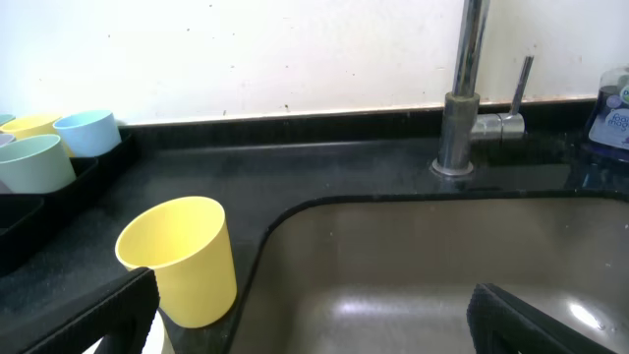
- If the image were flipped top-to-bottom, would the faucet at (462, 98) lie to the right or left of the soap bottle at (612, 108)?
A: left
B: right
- A
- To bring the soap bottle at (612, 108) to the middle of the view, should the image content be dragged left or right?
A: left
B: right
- A
